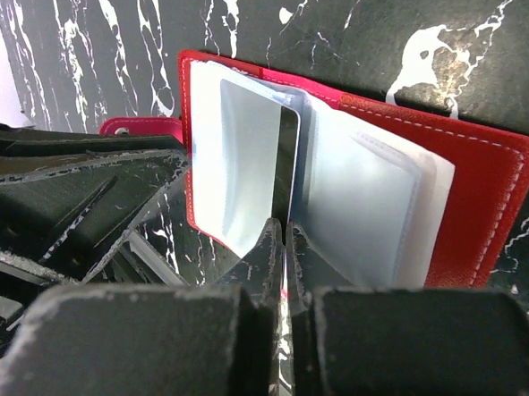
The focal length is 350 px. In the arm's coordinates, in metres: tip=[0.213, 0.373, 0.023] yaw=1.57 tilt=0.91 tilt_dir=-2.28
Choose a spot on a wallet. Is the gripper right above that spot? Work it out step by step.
Wallet: pixel (496, 161)
Spot straight below the gripper: (303, 222)
Gap right in the picture ≈ 0.073 m
Gap up in the picture ≈ 0.041 m
Picture right, in the arm's axes = (cos(yaw), sin(yaw)) = (cos(1.57), sin(1.57)) = (0.001, 1.000)
Picture up, in the arm's axes = (-sin(yaw), cos(yaw)) = (-1.000, 0.001)
Move = gap right * picture right + gap up * picture up = 0.073 * (0.001, 1.000) + 0.041 * (-1.000, 0.001) = (-0.041, 0.073) m
Target = tip + move = (0.213, 0.373) + (-0.041, 0.073) = (0.172, 0.446) m
Length of the move = sqrt((-0.041)^2 + 0.073^2) = 0.084 m
Lined up (within 0.02 m)? 0.084 >= 0.02, so no
